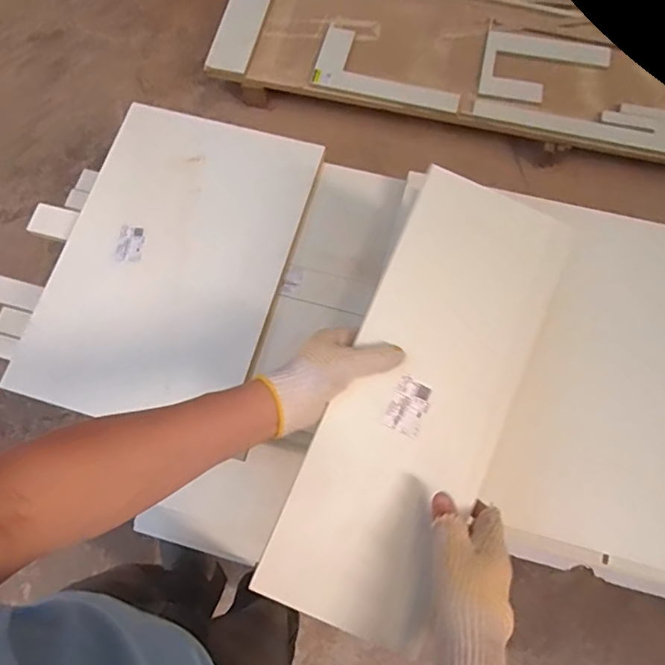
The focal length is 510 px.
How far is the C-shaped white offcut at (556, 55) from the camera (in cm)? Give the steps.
Edges: (485, 44), (610, 65)
Real size ≈ 39.3 cm
Apparent size = √((610 - 485)² + (65 - 44)²) = 127 px
Depth = focal length · real size / apparent size = 510 · 39.3 / 127 = 157.8 cm
